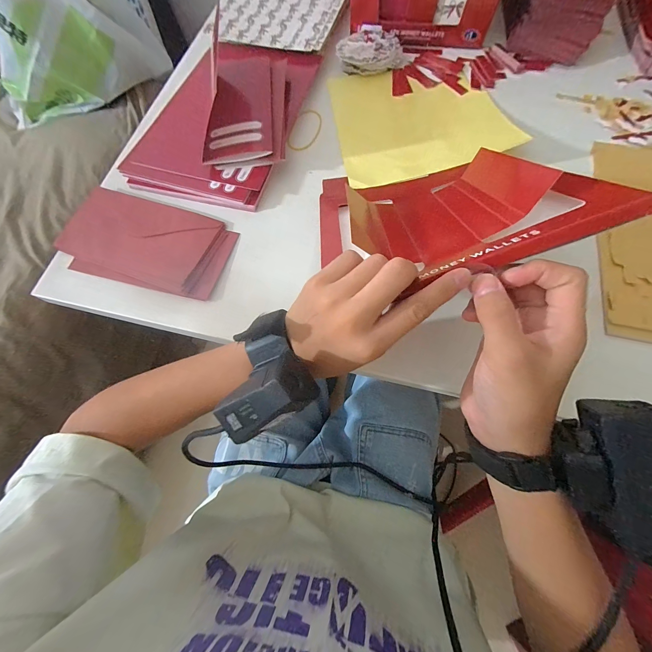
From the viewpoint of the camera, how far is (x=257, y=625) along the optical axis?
0.184m

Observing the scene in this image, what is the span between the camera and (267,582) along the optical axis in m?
0.223

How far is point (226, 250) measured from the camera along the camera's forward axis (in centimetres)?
33.0

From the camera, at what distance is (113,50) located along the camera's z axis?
549 millimetres

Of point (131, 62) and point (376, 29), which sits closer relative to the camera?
point (376, 29)

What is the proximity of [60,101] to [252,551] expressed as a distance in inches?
33.85

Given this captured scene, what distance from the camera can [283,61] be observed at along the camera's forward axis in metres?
0.390

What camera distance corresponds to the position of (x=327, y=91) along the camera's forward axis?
0.408 metres

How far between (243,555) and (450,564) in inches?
7.80

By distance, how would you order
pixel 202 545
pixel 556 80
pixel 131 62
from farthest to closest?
pixel 131 62 → pixel 556 80 → pixel 202 545

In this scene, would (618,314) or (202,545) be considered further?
(618,314)

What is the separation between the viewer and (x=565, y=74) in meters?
0.404

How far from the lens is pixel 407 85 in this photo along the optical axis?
0.409m

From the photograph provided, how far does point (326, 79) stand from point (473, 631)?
2.057 ft

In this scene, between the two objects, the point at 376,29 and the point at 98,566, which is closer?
the point at 98,566

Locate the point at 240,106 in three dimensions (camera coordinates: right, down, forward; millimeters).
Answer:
(-117, -302, 393)

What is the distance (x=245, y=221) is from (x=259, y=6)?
0.393m

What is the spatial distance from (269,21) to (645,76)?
1.777 ft

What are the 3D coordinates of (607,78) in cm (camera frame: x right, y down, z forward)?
(39.1, -34.4, 39.7)

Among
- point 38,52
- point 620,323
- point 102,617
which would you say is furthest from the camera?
point 38,52

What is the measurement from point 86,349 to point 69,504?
422 mm

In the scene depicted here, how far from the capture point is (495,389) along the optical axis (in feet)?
0.536

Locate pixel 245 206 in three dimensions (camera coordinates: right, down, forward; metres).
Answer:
(-0.096, -0.143, 0.342)
